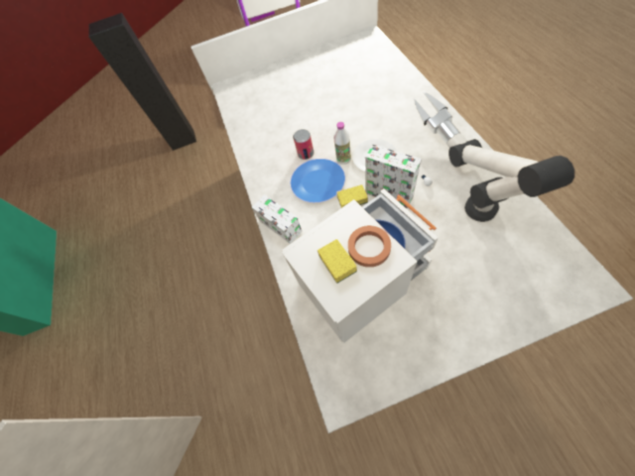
Relative to the camera, the plate at [317, 180] sits at a depth of 130cm.
As far as I can tell, the box at [277, 218] is 112cm from the camera.
The real-world distance between the sponge at [352, 194] and the plate at [317, 180] is approximately 18cm.
The sponge at [352, 194] has a depth from the camera of 120cm.
The camera depth at point [367, 444] is 140cm.
The distance from the camera to point [103, 348] is 178cm.
Point [442, 188] lies at roughly 121cm from the camera.
